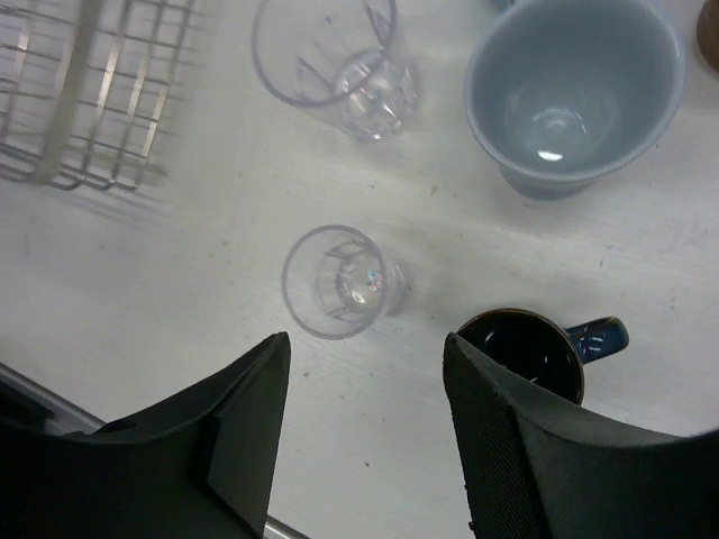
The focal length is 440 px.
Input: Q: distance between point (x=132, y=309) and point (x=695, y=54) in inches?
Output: About 18 in
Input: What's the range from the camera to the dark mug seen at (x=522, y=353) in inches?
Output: About 9 in
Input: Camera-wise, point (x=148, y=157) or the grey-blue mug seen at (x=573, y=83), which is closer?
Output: The grey-blue mug seen at (x=573, y=83)
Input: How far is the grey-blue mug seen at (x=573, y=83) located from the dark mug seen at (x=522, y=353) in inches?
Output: About 6 in
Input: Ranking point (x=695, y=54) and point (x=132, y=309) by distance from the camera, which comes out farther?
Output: Point (x=132, y=309)
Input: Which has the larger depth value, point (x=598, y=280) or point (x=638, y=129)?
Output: Point (x=598, y=280)
